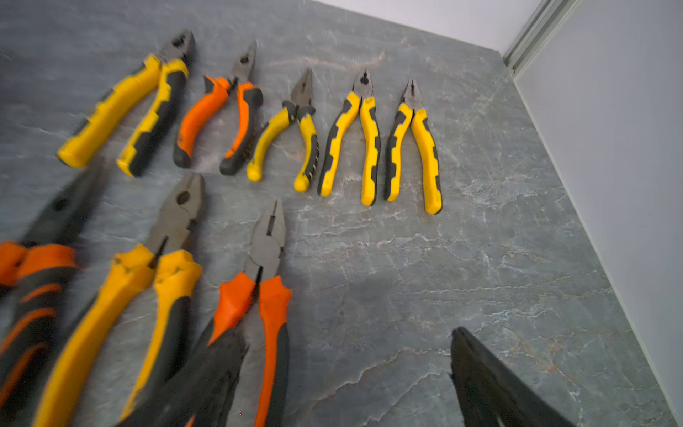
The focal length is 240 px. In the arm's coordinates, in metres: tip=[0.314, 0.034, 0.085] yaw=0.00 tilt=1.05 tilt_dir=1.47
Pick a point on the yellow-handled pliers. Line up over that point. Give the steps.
Yellow-handled pliers: pixel (162, 72)
Spot straight below the gripper: (324, 356)
Error right in the picture ≈ -0.174 m
Error up in the picture ≈ 0.218 m
Picture right, in the arm's axes = (cos(yaw), sin(yaw)) = (cos(0.00), sin(0.00)) = (1.000, 0.000)
Picture up, in the arm's axes = (-sin(yaw), cos(yaw)) = (0.000, 1.000)
Move = error right × picture right + error up × picture up = -0.174 × (1.000, 0.000) + 0.218 × (0.000, 1.000) = (-0.174, 0.218) m
Target = tip + move = (0.314, 0.034) + (-0.174, 0.218) = (0.140, 0.252) m
Distance to move = √((-0.174)² + 0.218²) = 0.279 m
Already lined up (within 0.02 m)? 0.279 ≥ 0.02, so no
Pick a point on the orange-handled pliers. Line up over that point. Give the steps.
Orange-handled pliers: pixel (219, 86)
Spot straight below the gripper: (324, 356)
Error right in the picture ≈ -0.117 m
Error up in the picture ≈ 0.207 m
Picture right, in the arm's axes = (cos(yaw), sin(yaw)) = (cos(0.00), sin(0.00)) = (1.000, 0.000)
Picture up, in the arm's axes = (-sin(yaw), cos(yaw)) = (0.000, 1.000)
Move = error right × picture right + error up × picture up = -0.117 × (1.000, 0.000) + 0.207 × (0.000, 1.000) = (-0.117, 0.207) m
Target = tip + move = (0.314, 0.034) + (-0.117, 0.207) = (0.197, 0.241) m
Distance to move = √((-0.117)² + 0.207²) = 0.238 m
Already lined up (within 0.02 m)? 0.238 ≥ 0.02, so no
